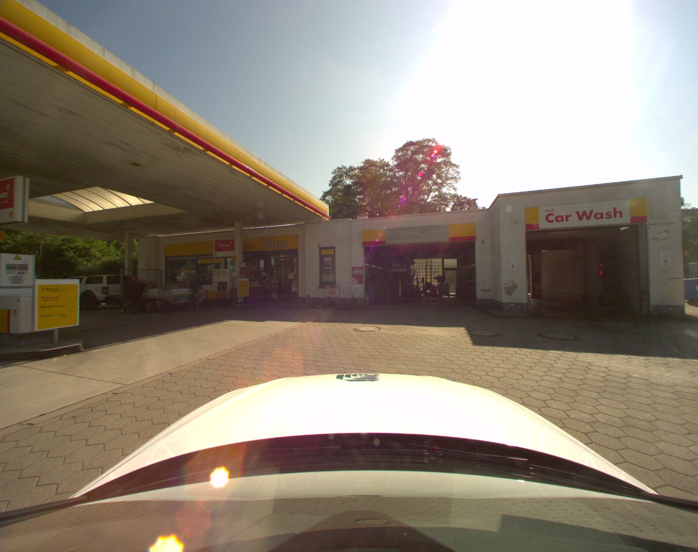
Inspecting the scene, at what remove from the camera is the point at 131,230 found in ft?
53.7

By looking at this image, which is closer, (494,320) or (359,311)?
(494,320)

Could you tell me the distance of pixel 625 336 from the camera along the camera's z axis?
5.89 m

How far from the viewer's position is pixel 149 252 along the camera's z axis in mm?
18102

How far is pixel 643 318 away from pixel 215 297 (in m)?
18.1

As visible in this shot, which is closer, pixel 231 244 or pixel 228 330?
pixel 228 330

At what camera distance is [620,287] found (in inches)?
393

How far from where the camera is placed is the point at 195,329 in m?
7.89

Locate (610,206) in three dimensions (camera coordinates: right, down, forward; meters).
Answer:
(8.83, -2.29, 9.00)

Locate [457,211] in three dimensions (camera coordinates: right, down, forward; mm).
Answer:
(4918, -2951, 12406)

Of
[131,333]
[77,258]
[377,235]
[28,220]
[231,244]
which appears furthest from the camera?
[77,258]

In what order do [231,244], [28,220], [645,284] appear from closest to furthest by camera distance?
[28,220] < [645,284] < [231,244]

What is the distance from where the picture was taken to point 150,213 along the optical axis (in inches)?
522

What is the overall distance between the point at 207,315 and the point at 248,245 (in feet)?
20.1

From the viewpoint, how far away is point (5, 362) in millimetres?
4802

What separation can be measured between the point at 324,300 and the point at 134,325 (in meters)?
7.85

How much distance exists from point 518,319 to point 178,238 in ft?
65.5

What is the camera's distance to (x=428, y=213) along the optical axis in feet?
42.0

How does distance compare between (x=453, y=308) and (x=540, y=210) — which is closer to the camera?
(x=540, y=210)

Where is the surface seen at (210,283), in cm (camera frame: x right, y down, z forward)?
(-930, 61, 1696)

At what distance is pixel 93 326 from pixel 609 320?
16136mm

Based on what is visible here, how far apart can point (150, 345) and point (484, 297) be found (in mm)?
12269

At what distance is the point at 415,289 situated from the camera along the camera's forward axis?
19436mm
